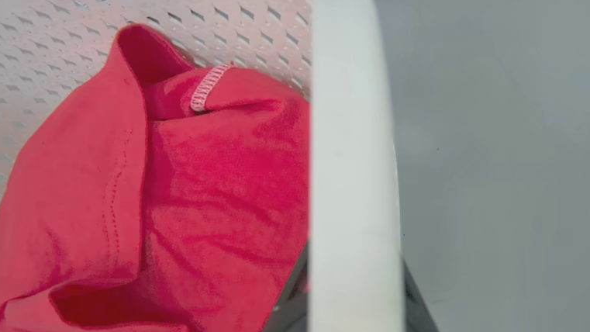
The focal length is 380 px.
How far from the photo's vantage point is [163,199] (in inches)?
5.86

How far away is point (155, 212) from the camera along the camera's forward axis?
5.77 inches

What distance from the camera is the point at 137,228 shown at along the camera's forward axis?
0.143 meters

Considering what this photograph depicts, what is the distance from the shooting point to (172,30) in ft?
0.529

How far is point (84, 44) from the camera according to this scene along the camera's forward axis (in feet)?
0.569

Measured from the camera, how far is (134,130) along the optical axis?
16.4 cm

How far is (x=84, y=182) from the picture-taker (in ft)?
0.548

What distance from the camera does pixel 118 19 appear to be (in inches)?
6.27

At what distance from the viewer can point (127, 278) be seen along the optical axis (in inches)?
5.72
